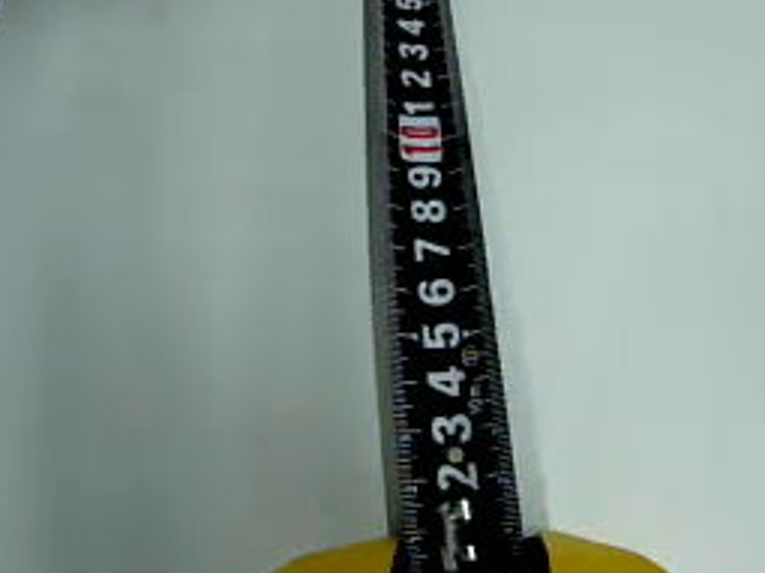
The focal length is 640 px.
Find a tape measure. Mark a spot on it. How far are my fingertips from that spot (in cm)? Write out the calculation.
Where the fingertips would meet: pixel (492, 514), depth: about 12.5 cm
Tape measure: pixel (454, 484), depth: about 11.0 cm
Forward = object depth - fingertip depth = 11.0 - 12.5 = -1.5 cm
Right of the fingertips: about -0.8 cm
Down from the fingertips: about -1.4 cm
Distance = sqrt(forward^2 + right^2 + down^2) = sqrt((-1.5)^2 + (-0.8)^2 + (-1.4)^2) = 2.2 cm
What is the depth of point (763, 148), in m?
0.168
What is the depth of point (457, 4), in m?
0.193
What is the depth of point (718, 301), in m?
0.150
